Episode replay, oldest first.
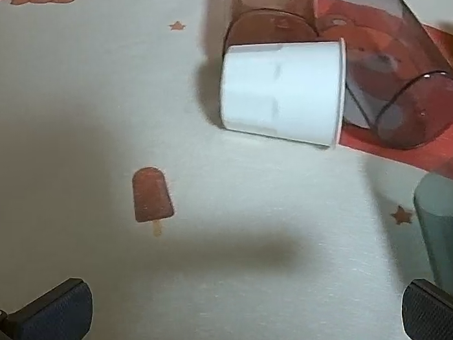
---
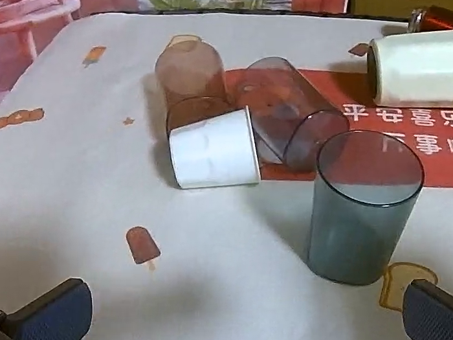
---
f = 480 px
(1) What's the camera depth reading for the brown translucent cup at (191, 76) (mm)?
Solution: 428 millimeters
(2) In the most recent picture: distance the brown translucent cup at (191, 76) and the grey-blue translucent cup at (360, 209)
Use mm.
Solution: 220 millimeters
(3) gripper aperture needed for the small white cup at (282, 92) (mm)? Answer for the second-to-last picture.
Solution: 67 millimeters
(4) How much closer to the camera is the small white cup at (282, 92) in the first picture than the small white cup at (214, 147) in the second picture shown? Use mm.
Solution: 117 millimeters
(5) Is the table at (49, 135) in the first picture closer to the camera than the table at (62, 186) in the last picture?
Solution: yes
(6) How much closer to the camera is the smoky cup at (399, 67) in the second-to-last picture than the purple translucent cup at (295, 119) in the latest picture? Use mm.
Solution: 120 millimeters
